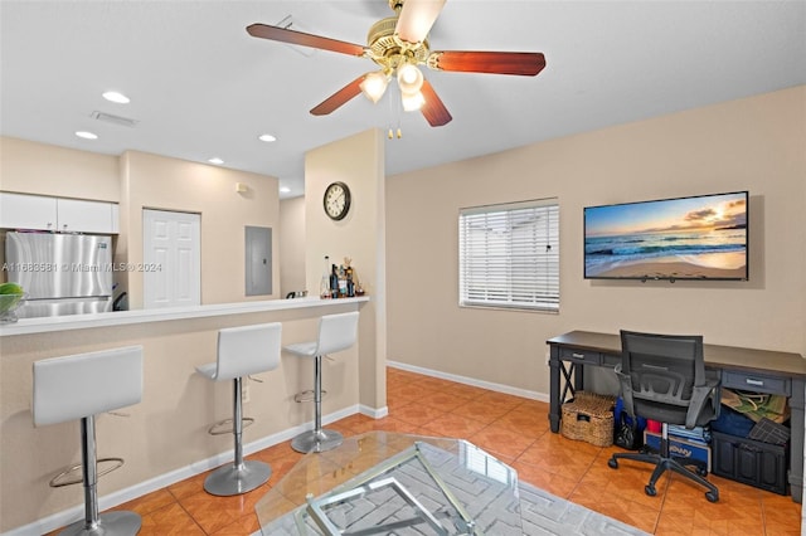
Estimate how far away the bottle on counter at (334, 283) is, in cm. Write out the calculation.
Edges: (333, 263), (334, 298)
True size ≈ 33.2 cm
Size in the image = √((334 − 333)² + (298 − 263)²) = 35 px
Focal length ≈ 380 px
Distance from the camera = focal length × true size / size in the image = 380 × 33.2 / 35 = 360.5 cm
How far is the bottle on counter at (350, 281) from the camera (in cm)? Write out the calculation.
Edges: (349, 266), (351, 296)
True size ≈ 29.6 cm
Size in the image = √((351 − 349)² + (296 − 266)²) = 30 px
Distance from the camera = focal length × true size / size in the image = 380 × 29.6 / 30 = 374.9 cm
